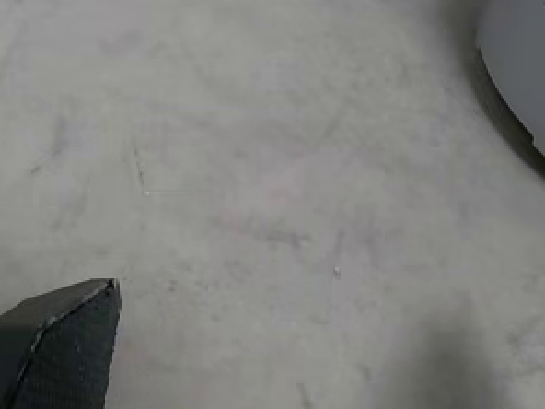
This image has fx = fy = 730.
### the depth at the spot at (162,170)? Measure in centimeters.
about 12.2 cm

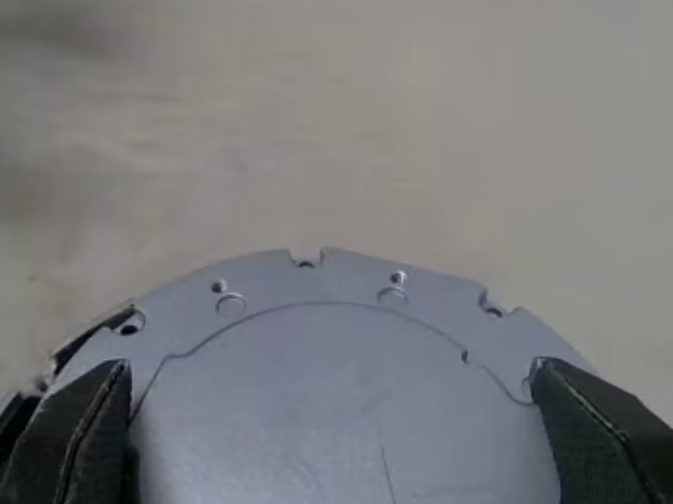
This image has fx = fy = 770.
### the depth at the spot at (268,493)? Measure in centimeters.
about 9.1 cm

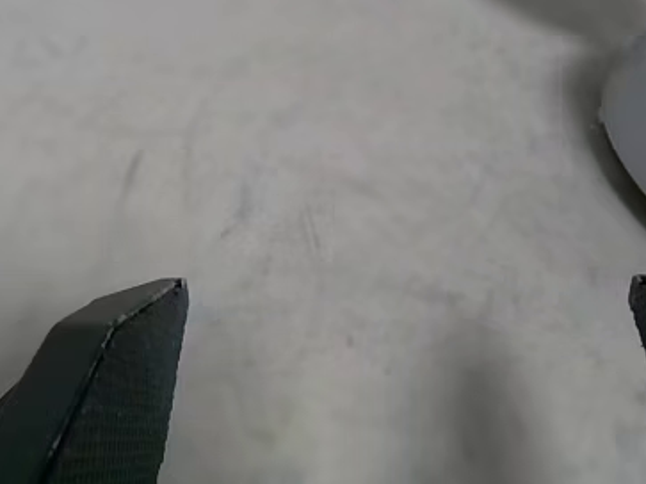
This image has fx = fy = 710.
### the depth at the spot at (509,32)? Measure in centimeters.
about 19.3 cm

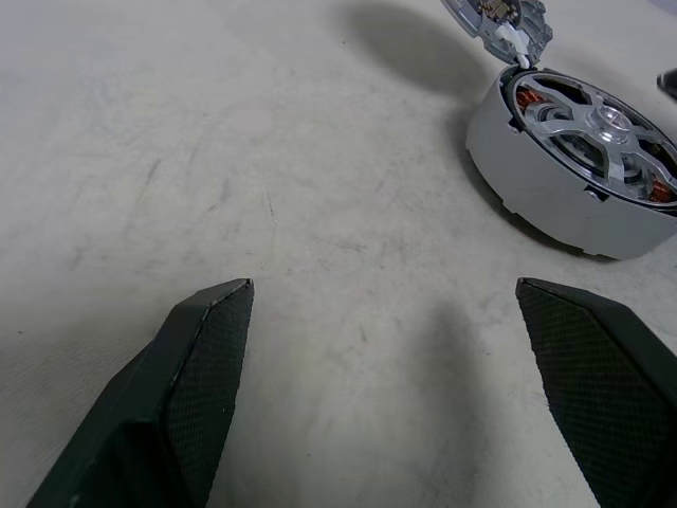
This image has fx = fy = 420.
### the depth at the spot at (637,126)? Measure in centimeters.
about 17.0 cm

